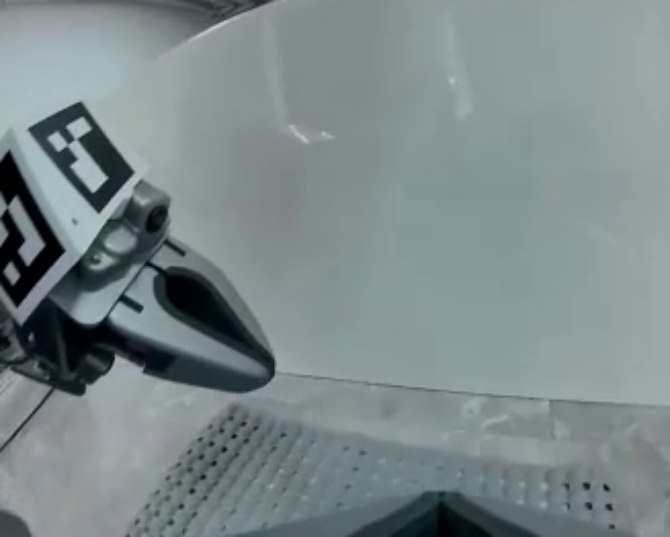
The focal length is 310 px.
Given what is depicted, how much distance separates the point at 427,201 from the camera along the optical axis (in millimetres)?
366

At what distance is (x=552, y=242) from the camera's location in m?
0.31

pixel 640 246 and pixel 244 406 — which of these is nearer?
pixel 640 246

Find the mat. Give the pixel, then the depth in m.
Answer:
(294, 466), 0.395 m

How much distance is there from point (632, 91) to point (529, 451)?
46.2 cm

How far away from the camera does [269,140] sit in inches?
16.94

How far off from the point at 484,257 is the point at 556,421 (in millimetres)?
274

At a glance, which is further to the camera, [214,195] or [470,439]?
[214,195]

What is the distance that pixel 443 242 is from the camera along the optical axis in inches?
14.76

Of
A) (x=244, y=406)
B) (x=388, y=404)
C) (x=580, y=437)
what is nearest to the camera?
(x=580, y=437)

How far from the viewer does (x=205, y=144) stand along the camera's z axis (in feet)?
1.57

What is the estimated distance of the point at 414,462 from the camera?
0.35 meters

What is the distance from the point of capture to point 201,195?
1.708ft

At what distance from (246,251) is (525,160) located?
0.42 meters

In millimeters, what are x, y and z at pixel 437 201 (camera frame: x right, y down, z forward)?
(118, -83, 361)

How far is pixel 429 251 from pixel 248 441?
40.0 centimetres

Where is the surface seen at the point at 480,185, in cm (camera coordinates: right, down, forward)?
(15.9, -10.1, 33.0)

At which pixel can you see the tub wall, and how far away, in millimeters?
(496,199), 326 millimeters

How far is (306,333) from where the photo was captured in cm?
54.0
